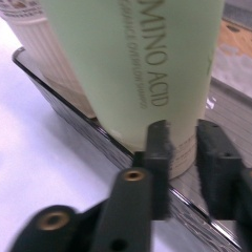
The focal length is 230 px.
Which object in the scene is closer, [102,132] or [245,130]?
[102,132]

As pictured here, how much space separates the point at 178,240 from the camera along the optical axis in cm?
17.4

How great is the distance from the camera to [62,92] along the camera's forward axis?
0.213 m

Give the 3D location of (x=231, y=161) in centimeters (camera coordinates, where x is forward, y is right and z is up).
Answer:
(7.2, 3.5, -1.2)

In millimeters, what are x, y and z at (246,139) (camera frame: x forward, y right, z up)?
(208, 117, -13)

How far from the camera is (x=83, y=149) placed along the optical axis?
0.237 metres

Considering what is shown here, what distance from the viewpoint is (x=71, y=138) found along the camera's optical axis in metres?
0.247

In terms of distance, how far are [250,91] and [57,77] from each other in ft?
0.625

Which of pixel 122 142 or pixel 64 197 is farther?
pixel 64 197

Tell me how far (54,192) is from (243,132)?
187mm

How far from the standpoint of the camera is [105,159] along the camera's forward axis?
0.741ft

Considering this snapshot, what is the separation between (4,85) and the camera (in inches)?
12.18

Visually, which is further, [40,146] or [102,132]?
[40,146]

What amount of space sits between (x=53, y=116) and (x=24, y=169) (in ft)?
0.210

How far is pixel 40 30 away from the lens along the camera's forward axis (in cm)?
16.2

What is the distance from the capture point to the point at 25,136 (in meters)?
0.259
